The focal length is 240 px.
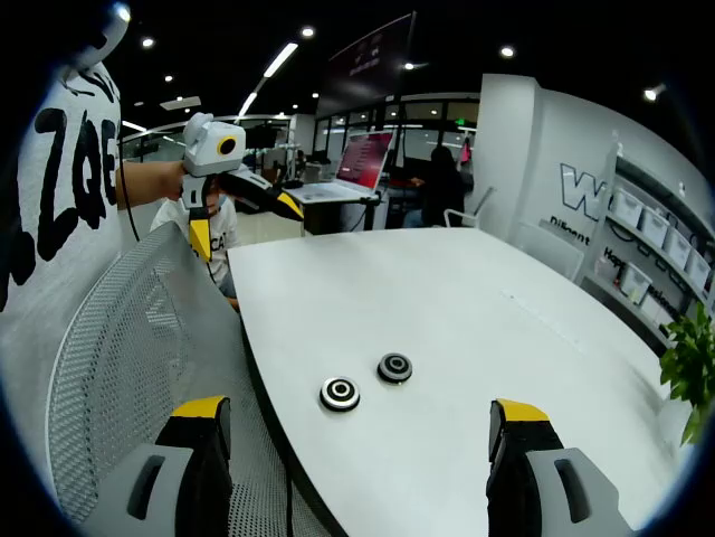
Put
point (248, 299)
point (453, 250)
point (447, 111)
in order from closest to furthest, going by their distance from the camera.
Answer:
point (248, 299)
point (453, 250)
point (447, 111)

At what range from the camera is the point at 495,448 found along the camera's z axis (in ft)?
0.235

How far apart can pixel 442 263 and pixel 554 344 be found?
1.224ft

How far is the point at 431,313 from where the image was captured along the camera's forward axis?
0.418 meters

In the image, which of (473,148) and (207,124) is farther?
(473,148)

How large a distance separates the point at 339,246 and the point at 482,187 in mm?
2102

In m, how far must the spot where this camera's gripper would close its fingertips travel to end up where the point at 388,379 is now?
0.163

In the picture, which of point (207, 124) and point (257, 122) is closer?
point (207, 124)

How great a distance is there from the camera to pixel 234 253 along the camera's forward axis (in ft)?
1.739

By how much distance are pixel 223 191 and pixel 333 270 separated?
11.50 inches

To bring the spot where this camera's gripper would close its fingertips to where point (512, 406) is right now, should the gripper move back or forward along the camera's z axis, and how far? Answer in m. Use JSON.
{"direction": "back", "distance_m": 0.039}

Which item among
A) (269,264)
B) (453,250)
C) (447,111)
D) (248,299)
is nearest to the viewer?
(248,299)

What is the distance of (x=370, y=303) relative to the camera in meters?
0.421

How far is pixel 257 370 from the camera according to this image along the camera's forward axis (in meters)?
0.289

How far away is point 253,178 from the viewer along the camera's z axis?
273 mm

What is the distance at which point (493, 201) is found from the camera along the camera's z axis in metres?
1.968

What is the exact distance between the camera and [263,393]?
0.839 feet

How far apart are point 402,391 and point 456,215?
192.9cm

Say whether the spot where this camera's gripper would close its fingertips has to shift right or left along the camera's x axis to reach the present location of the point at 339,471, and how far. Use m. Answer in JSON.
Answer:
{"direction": "left", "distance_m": 0.025}

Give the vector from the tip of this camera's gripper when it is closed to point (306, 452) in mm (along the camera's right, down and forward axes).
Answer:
(-58, 104, 60)

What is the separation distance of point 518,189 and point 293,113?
14.641 feet

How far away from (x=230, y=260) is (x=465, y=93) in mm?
3531

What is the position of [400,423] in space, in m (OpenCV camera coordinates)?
(0.044, 0.154, 0.228)

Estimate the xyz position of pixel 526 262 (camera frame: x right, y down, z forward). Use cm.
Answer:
(69.2, -9.1, 81.2)

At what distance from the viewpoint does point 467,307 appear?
45.3 cm

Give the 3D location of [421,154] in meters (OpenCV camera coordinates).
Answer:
(0.949, -2.020, 3.229)
